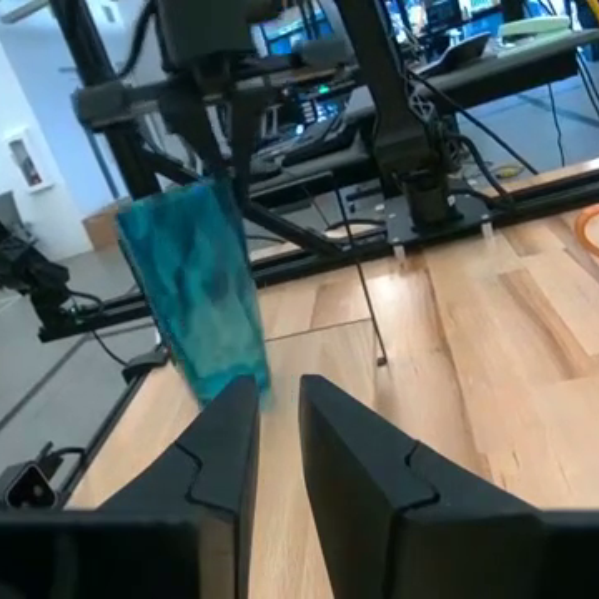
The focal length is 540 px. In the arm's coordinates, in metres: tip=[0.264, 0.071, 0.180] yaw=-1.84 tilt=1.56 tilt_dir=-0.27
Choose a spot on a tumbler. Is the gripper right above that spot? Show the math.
Tumbler: pixel (197, 292)
Where the gripper would land: below the image
Offset right in the image ≈ -0.057 m
Offset up in the image ≈ 0.250 m
Image right, in the arm's axes = (cos(yaw), sin(yaw)) = (cos(-1.84), sin(-1.84)) = (-0.266, -0.964)
Image up, in the arm's axes = (-sin(yaw), cos(yaw)) = (0.964, -0.266)
Move = offset right × image right + offset up × image up = -0.057 × (-0.266, -0.964) + 0.250 × (0.964, -0.266) = (0.256, -0.012) m
Target = tip + move = (0.264, 0.071) + (0.256, -0.012) = (0.520, 0.059) m
Distance to move = √(0.256² + (-0.012)²) = 0.256 m
Lined up (within 0.02 m)? 0.256 ≥ 0.02, so no
